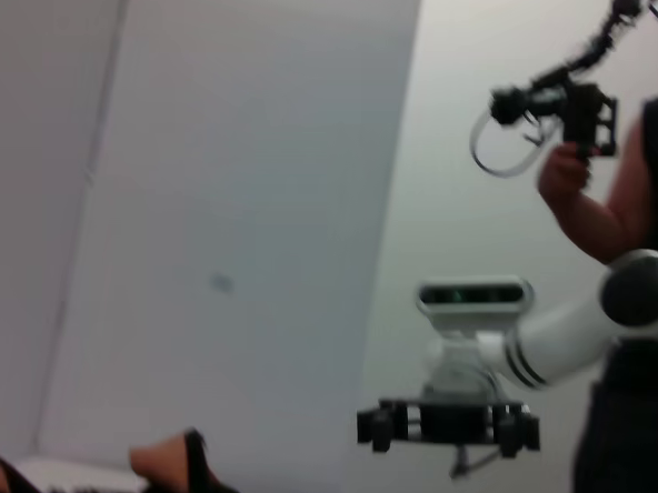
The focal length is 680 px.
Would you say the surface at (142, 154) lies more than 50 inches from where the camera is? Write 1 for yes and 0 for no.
0
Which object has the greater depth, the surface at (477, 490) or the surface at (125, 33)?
The surface at (477, 490).
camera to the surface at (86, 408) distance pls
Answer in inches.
Looks like 34.3 inches.
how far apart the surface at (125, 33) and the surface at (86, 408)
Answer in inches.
I get 19.5 inches.
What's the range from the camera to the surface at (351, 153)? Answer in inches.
35.3 inches, roughly.
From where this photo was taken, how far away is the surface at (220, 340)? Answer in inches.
About 34.5 inches.
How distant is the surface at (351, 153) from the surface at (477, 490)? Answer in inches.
Best guess: 79.1 inches.
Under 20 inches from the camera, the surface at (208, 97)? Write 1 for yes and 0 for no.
0
